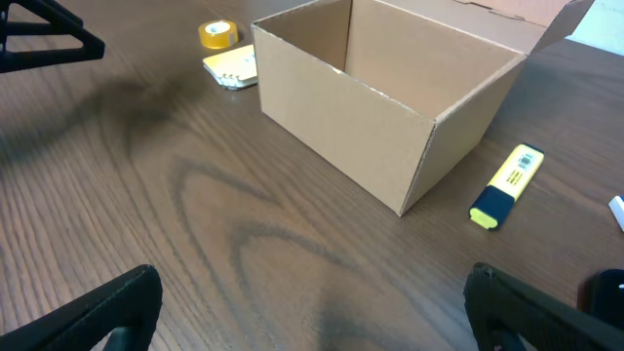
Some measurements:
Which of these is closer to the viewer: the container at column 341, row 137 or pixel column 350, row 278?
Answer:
pixel column 350, row 278
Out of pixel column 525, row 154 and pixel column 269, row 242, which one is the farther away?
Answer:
pixel column 525, row 154
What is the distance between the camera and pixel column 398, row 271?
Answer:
23.2 cm
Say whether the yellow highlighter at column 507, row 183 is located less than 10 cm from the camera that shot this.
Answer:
nope
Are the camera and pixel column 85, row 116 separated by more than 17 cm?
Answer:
yep
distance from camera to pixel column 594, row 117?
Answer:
35.9 cm
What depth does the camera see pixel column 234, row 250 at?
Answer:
24.3 cm
